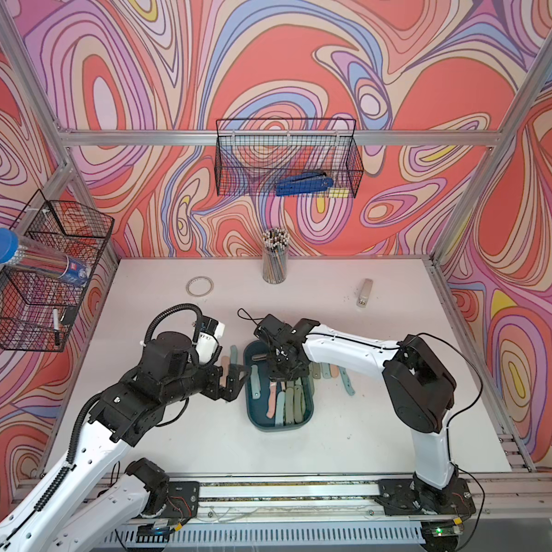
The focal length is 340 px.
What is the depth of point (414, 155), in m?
0.987
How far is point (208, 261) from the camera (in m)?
1.251
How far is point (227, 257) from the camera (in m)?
1.270
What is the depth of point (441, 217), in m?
1.152
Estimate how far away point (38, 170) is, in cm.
85.2
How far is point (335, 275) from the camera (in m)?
1.185
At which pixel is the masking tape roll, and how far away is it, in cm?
(199, 286), 115.1 cm
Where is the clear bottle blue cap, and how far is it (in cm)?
(3, 245), 63.3 cm
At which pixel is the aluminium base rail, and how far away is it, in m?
(234, 499), 0.759 m
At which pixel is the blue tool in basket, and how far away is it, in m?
(316, 181), 0.922 m
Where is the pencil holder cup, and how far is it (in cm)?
(275, 241), 101.8 cm
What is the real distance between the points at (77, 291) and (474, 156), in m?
1.110
